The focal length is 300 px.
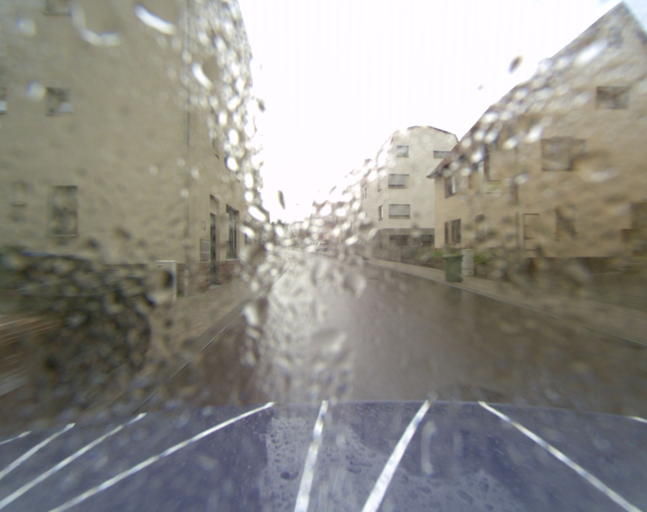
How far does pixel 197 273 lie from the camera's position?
915 cm

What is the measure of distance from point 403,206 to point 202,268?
2283 cm

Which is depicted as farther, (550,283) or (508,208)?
(508,208)

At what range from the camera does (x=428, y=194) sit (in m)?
28.9

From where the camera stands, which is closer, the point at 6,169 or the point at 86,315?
the point at 86,315

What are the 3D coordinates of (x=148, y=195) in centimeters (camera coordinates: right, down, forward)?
(-504, -174, 879)

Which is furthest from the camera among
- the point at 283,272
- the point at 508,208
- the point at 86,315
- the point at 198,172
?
the point at 283,272

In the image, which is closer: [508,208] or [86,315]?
[86,315]

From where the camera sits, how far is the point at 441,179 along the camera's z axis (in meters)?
18.2

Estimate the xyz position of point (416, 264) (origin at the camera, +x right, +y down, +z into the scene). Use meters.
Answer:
(6.17, 0.56, 20.18)

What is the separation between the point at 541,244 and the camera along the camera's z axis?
37.9 ft

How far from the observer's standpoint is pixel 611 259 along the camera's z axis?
38.4 ft

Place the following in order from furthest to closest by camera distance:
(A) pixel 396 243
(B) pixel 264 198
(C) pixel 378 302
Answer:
1. (B) pixel 264 198
2. (A) pixel 396 243
3. (C) pixel 378 302

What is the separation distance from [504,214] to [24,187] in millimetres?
16306

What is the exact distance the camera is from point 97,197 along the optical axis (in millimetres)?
8736

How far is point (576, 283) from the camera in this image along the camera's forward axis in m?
10.7

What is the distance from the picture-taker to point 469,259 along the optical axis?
13086 mm

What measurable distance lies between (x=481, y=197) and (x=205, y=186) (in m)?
11.9

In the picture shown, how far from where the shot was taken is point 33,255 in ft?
28.5

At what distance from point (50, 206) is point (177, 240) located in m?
3.79

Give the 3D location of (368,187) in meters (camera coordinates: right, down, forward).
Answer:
(4.96, -7.46, 33.19)

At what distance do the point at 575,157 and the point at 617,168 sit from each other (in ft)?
5.81

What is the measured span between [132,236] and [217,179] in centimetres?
356
